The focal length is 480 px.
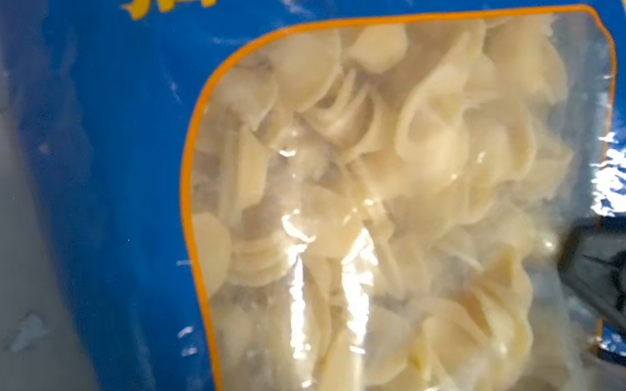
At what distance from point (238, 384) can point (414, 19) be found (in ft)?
0.250

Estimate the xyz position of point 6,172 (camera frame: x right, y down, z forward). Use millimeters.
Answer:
(-69, -5, 96)

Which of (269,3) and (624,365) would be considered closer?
(269,3)

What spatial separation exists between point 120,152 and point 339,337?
51 millimetres

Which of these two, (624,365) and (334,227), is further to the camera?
(624,365)

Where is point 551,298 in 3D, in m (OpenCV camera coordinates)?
(0.057, 0.024, 0.131)

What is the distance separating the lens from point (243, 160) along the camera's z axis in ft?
0.273

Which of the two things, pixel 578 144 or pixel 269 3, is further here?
pixel 578 144

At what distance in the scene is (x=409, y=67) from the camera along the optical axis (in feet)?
0.343

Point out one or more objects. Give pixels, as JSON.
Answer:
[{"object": "blue ORECCHIETTE bag", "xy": [81, 86]}]

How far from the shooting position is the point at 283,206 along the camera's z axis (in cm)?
8.8

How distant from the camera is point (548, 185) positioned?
0.131 meters

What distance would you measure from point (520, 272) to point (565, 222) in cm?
2.0

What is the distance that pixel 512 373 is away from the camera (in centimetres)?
11.9

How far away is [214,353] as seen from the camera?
7.3 centimetres

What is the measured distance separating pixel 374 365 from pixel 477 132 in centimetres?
5.4

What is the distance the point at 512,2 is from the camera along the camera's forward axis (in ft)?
0.398

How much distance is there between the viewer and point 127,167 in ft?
0.229
